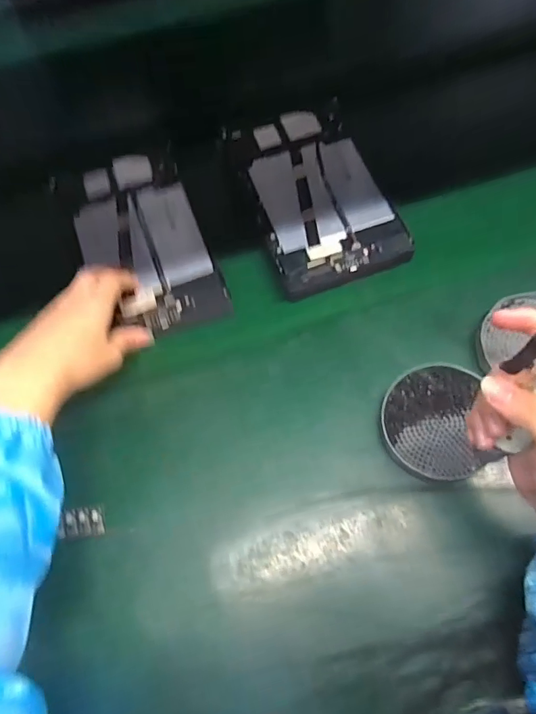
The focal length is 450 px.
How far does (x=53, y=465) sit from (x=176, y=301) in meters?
0.22

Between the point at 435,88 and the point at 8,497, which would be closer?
the point at 8,497

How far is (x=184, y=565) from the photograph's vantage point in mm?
418

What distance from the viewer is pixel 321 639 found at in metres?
0.40

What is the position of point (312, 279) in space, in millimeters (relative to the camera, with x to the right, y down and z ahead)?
(49, -78, 498)

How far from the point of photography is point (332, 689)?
379 mm

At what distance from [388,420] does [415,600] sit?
0.17m

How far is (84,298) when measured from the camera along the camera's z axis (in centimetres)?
44.9

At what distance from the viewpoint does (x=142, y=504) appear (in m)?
0.43

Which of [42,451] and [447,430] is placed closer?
[42,451]

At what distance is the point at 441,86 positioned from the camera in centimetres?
135.8

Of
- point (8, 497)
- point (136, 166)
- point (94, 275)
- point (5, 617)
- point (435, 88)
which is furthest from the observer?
point (435, 88)

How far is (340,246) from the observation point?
1.699 ft

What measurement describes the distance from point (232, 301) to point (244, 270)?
0.125 ft

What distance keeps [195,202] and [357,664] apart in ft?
1.74

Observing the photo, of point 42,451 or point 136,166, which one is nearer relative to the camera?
point 42,451

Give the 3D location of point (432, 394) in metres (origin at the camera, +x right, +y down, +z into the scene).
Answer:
(0.162, 0.038, 0.434)

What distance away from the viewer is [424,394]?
0.43 meters

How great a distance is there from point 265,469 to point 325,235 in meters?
0.27

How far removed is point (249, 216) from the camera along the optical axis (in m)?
0.55

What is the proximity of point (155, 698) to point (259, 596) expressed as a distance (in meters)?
0.12

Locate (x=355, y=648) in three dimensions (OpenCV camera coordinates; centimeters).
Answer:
(8.6, 28.3, 39.5)

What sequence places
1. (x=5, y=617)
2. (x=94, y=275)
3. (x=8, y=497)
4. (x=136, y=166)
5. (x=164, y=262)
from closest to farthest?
(x=5, y=617)
(x=8, y=497)
(x=94, y=275)
(x=164, y=262)
(x=136, y=166)
